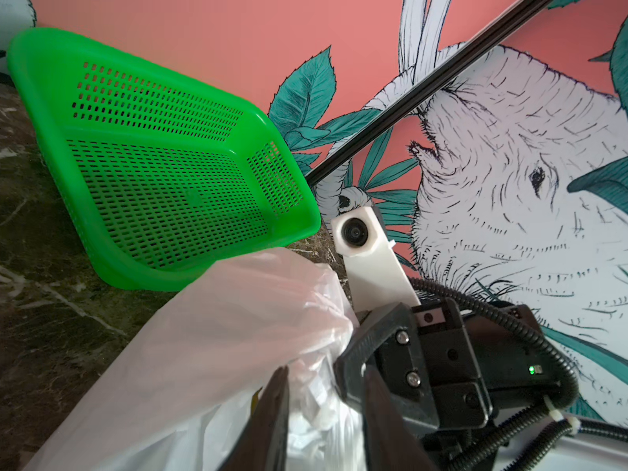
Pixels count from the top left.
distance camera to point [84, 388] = 9.2 inches
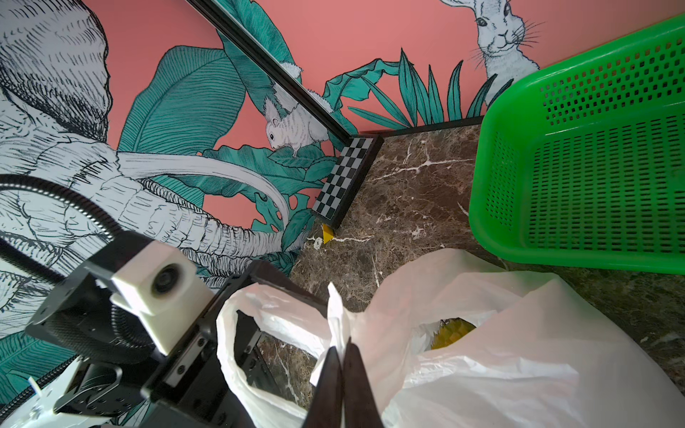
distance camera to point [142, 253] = 5.6 inches
